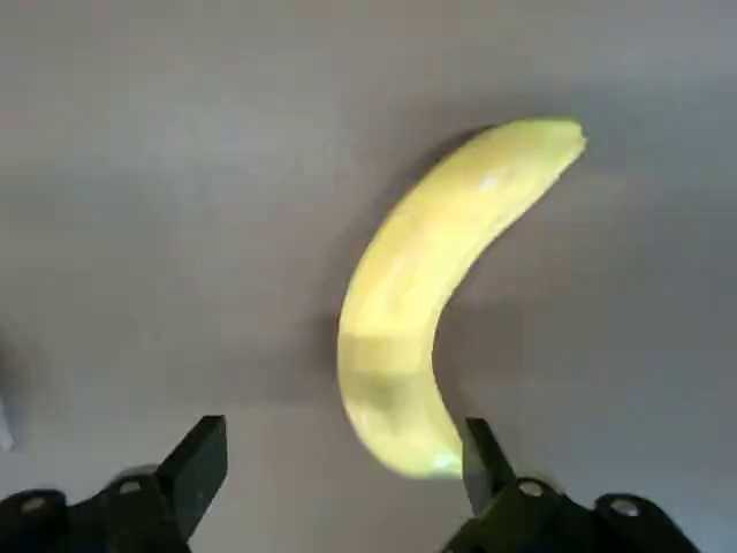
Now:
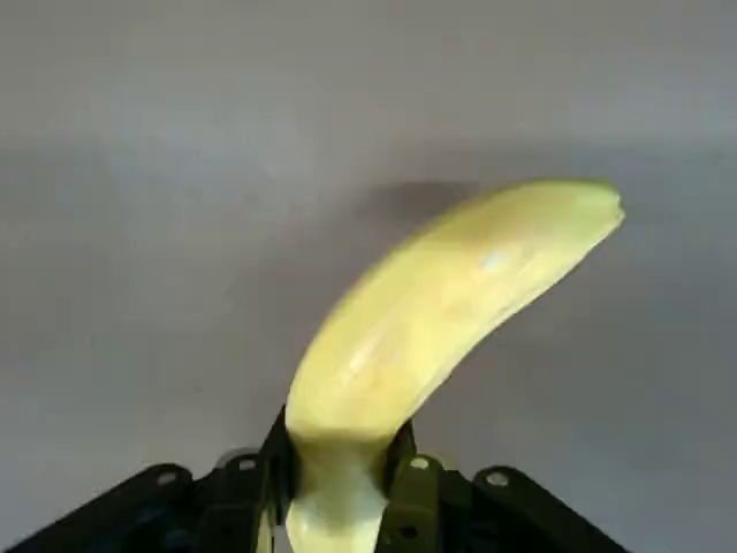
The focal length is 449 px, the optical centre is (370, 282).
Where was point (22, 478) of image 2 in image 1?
hidden
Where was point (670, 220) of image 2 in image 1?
out of view
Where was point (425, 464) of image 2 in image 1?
on the gripper
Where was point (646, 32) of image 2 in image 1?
out of view
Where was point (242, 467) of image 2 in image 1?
on the gripper
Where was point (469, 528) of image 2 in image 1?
on the gripper
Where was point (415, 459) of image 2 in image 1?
on the gripper
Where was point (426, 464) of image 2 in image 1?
on the gripper
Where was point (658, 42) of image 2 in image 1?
out of view
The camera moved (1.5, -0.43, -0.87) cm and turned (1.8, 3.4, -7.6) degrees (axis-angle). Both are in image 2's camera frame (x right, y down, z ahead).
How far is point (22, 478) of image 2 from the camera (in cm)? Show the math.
In image 1: hidden, so can't triangulate
Depth ≈ 24.0 cm
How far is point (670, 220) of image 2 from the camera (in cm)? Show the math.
In image 1: out of view, so can't triangulate
Depth ≈ 18.2 cm
